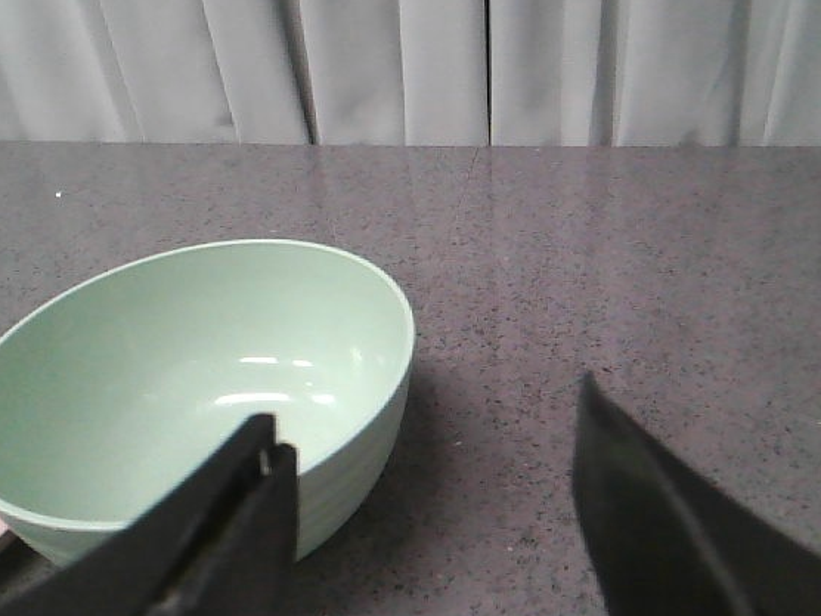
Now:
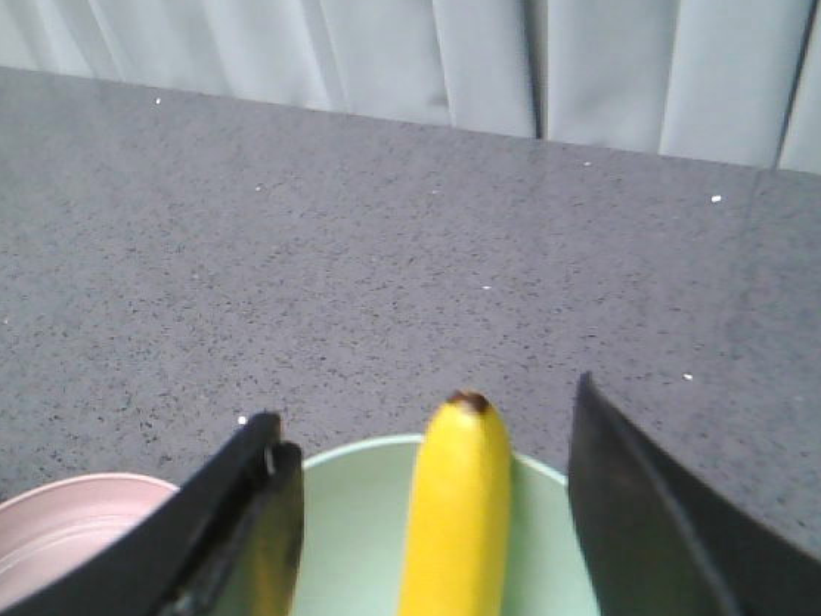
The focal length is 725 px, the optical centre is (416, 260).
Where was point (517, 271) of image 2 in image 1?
[297, 220]
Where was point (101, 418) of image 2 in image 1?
out of view
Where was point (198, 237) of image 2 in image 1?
[1, 233]
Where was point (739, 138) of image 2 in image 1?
[458, 123]
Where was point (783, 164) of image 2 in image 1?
[492, 141]
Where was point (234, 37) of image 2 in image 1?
[29, 83]
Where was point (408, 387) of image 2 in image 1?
hidden
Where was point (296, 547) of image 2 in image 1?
on the gripper
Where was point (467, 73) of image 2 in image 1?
[245, 91]
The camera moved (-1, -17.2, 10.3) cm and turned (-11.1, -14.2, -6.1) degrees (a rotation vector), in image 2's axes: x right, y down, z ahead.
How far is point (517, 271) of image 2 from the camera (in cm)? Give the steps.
In image 1: (297, 220)
Lens distortion: small
Without the rotation = (297, 220) rotated by (11.1, 14.2, 6.1) degrees = (490, 73)
Shift in y = 73 - 271 = -198 px
Pixels from centre = 73 - 260 = -187 px
Depth = (focal length * move down - pixels from centre * move ahead) / shift = (725 * (-17.2) - (-187) * 10.3) / (-198) = (-12470 - (-1926.1)) / (-198) = -10543.9 / (-198) = 53.3 cm
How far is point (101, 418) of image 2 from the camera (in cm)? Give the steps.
In image 1: out of view, so can't triangulate
Depth ~ 47.8 cm
